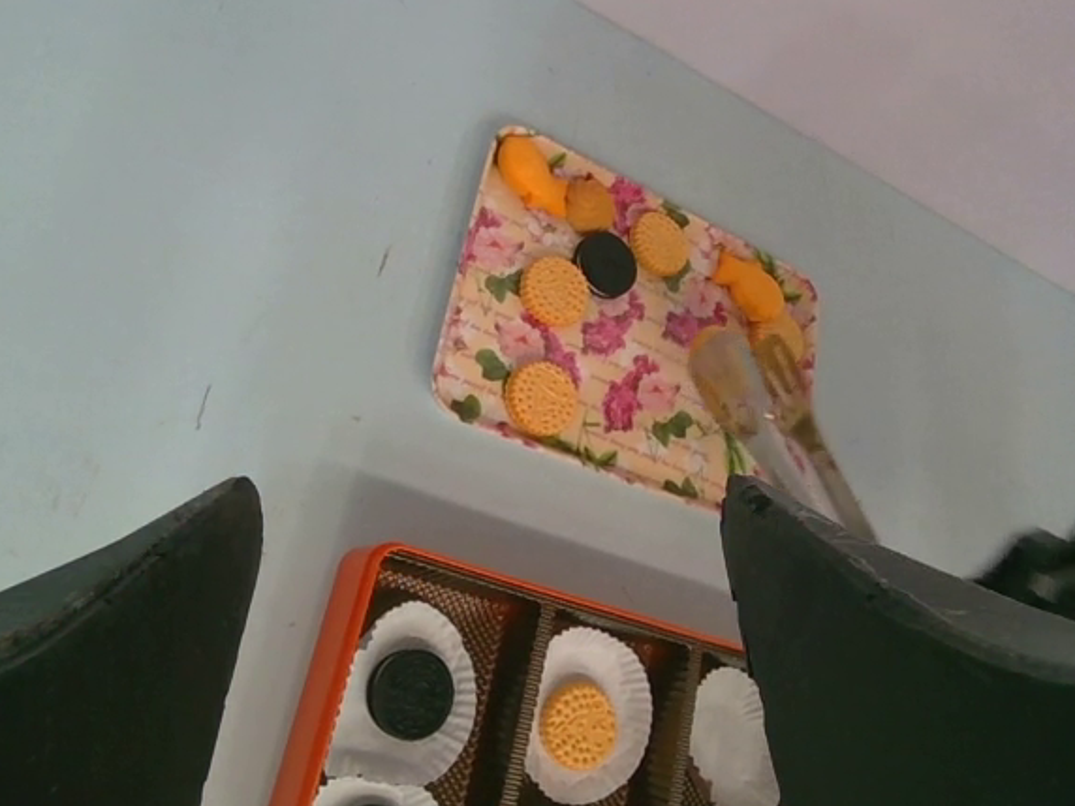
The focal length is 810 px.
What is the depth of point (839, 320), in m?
0.669
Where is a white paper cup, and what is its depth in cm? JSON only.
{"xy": [374, 756], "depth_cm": 41.5}
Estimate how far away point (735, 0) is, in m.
0.586
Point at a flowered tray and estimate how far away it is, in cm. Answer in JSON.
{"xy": [645, 436], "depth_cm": 54.9}
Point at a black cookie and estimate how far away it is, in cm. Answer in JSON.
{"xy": [408, 684], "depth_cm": 42.9}
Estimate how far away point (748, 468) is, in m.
0.585
